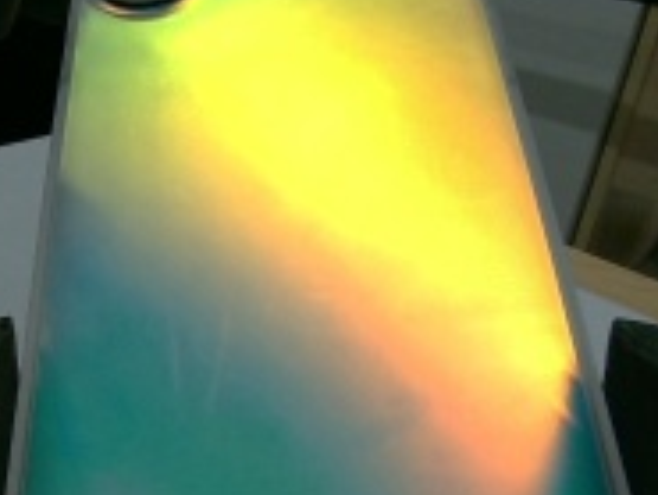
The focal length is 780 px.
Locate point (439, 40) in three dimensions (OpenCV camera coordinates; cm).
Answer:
(1.6, -3.1, 12.4)

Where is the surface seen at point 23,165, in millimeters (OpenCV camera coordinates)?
(-204, -55, 502)

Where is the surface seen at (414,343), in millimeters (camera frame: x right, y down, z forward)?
(10, 12, 93)

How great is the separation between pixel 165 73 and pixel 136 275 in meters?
0.038

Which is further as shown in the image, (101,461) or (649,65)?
(649,65)

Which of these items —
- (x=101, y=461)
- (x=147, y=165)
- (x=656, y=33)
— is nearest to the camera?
(x=101, y=461)

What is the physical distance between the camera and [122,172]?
104mm

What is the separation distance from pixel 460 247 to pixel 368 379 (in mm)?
21

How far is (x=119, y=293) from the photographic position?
0.093m

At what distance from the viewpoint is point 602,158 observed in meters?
1.467

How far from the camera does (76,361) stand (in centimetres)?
8.9

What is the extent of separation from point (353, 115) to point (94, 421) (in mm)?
56

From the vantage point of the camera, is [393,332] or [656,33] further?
[656,33]

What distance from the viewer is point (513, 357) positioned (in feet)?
0.304

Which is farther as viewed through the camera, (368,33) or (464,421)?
(368,33)

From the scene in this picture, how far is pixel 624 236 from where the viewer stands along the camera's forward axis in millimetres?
1708

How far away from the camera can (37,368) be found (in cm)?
8.8

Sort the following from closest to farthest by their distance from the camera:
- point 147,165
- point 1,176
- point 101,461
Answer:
point 101,461, point 147,165, point 1,176

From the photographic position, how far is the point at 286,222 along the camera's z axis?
100 mm

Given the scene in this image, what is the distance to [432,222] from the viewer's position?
0.101m

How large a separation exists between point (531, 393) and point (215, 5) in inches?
3.13

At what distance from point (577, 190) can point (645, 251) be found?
1.752 ft
